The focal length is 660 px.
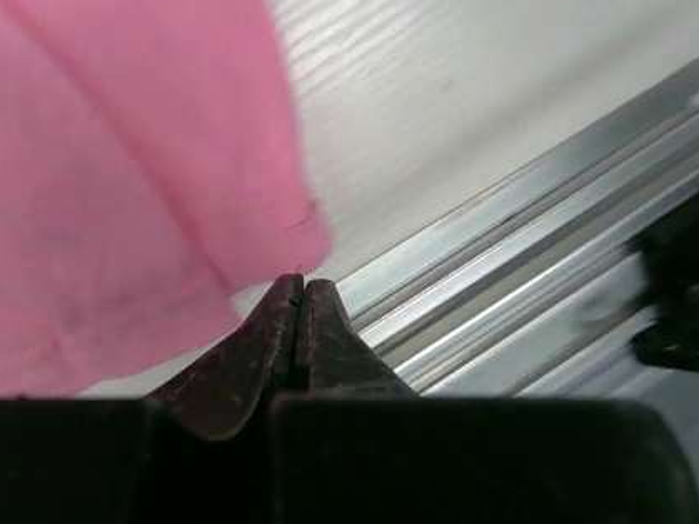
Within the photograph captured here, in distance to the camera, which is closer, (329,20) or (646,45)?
(329,20)

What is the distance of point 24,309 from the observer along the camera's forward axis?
0.189 metres

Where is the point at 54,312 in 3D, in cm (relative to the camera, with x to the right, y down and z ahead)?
(-8.8, 1.5, 19.2)

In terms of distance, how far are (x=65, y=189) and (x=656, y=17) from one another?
19.9cm

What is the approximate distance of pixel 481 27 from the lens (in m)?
0.200

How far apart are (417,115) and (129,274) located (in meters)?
0.101

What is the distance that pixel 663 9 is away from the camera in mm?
220

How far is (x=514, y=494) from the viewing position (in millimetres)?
33

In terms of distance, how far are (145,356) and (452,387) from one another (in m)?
0.120

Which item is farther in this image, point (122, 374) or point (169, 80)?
point (122, 374)

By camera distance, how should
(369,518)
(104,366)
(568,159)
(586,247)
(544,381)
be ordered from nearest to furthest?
1. (369,518)
2. (104,366)
3. (568,159)
4. (586,247)
5. (544,381)

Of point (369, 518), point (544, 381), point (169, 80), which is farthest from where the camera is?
point (544, 381)

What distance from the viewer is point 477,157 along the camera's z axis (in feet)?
0.721

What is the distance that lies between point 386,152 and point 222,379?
132 millimetres

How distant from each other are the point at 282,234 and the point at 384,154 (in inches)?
1.62

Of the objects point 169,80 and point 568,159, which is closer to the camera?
point 169,80

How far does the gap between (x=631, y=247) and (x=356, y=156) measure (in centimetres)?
12.9

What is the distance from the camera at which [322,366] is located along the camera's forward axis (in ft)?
0.306

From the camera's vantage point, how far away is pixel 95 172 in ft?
0.588

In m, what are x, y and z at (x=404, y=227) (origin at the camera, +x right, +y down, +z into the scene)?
(0.019, -0.012, 0.222)

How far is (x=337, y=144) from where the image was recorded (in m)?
0.200

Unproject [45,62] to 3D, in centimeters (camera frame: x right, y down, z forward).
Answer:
(-7.8, -5.1, 16.3)

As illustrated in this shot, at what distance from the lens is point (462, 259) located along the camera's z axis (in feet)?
0.778
